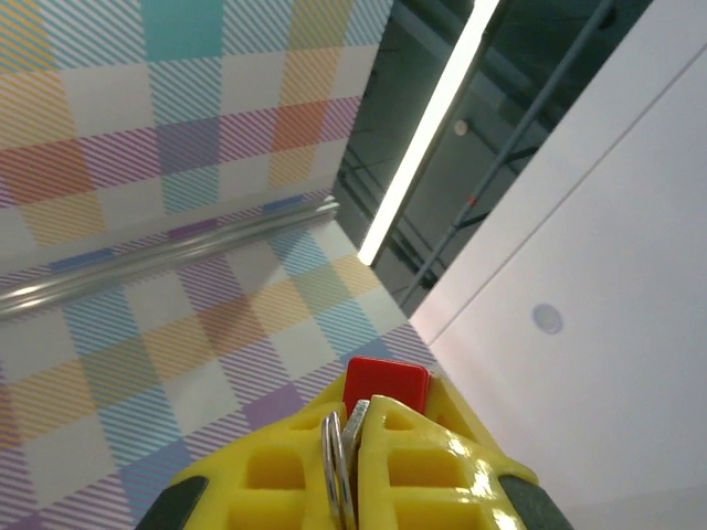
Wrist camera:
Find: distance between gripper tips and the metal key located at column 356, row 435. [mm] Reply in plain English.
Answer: Around 17 millimeters, I'd say.
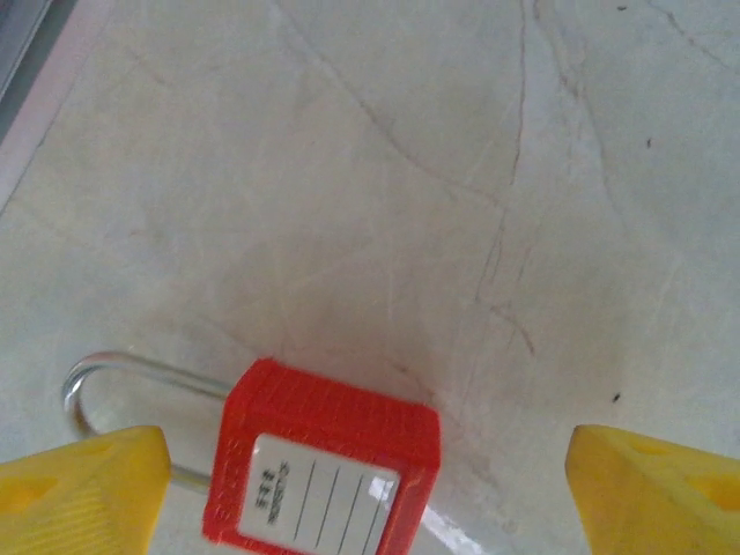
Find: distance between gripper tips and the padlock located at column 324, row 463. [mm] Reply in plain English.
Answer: Around 10 millimeters, I'd say.
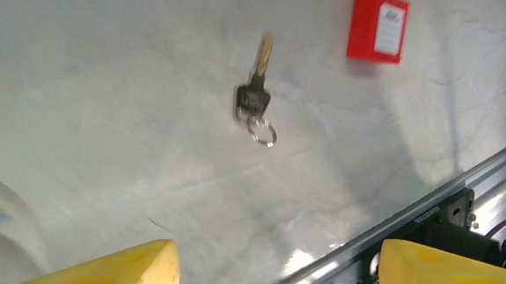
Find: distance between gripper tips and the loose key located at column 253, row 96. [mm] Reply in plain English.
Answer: Around 121 millimeters, I'd say.
